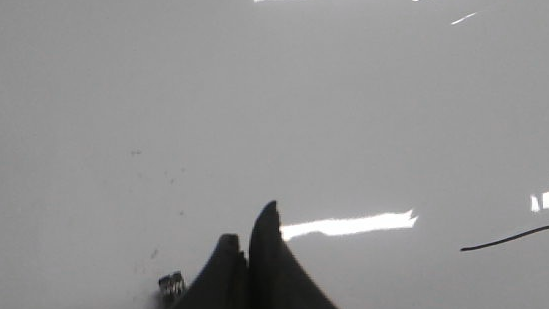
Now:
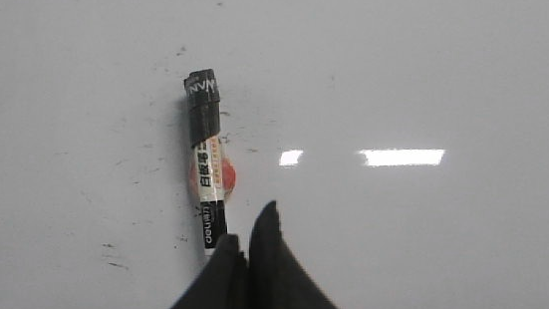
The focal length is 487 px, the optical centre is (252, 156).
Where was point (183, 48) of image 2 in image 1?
[149, 249]
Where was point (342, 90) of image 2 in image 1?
hidden
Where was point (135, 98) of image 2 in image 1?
[113, 295]
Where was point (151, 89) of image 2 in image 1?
[126, 286]
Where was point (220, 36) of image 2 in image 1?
[178, 236]
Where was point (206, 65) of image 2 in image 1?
[169, 261]
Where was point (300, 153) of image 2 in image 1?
out of view
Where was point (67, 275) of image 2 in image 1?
out of view
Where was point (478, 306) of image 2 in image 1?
out of view
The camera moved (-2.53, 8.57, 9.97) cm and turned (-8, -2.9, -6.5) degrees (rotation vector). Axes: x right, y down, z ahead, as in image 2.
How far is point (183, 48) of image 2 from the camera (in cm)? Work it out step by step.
Match in image 1: (149, 249)
Lens distortion: small
With the camera's turn undone = (149, 249) rotated by (8, 2.9, 6.5) degrees = (170, 169)
Shift in y = 169 - 48 = 121 px
Pixels from centre = 169 - 156 = 13 px
Depth = (focal length × move down - pixels from centre × move ahead) / shift = (487 × 8.57 - 13 × 9.97) / 121 = (4173.59 - 129.61) / 121 = 4043.98 / 121 = 33.4 cm
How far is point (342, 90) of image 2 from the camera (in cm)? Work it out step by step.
Match in image 1: hidden, so can't triangulate
Estimated depth ≈ 33.3 cm
